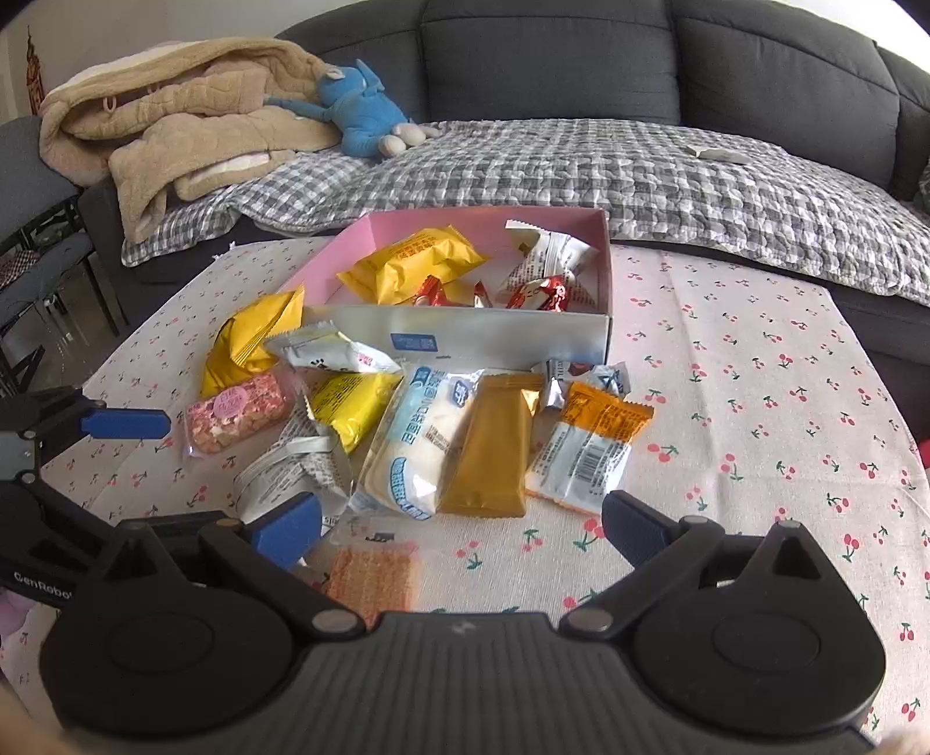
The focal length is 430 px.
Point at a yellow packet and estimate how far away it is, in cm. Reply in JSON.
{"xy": [389, 276], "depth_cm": 32.7}
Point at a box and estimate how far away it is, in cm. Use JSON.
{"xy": [457, 337], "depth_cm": 27.1}
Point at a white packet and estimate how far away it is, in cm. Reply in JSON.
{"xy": [314, 344], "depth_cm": 24.1}
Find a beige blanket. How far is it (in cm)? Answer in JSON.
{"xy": [179, 116], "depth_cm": 62.9}
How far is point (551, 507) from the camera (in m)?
0.203
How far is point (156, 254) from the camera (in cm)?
67.1
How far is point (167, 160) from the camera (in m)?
0.560
